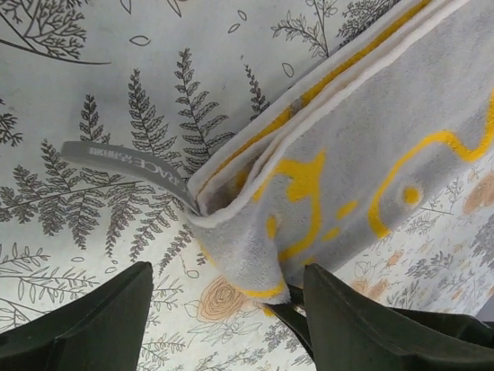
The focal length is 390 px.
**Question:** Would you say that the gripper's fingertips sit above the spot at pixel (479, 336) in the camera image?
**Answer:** Yes

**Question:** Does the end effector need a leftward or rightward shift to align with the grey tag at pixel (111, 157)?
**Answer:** left

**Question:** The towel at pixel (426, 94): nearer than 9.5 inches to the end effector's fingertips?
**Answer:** Yes

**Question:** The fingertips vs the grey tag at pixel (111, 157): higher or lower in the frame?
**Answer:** Lower

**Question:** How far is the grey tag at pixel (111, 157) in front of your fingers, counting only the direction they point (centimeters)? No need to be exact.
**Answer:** 2

